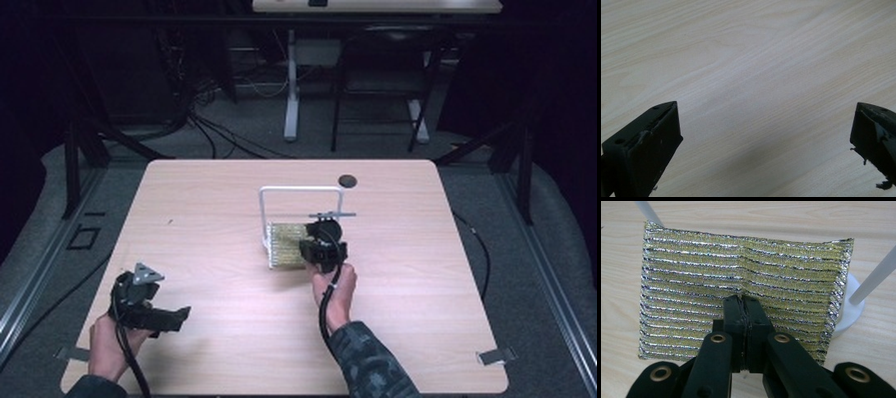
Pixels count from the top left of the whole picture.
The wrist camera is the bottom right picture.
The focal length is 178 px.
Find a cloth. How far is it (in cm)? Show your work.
Pixel: (714, 275)
Endpoints: (640, 289), (840, 306)
Apparent size = √((840 − 640)² + (306 − 289)²) = 201 px
Actual size ≈ 11.9 cm
Distance = focal length × actual size / apparent size = 178 × 11.9 / 201 = 10.5 cm
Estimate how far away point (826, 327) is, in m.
0.10
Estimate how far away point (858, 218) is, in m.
0.20
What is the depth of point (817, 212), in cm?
21.3
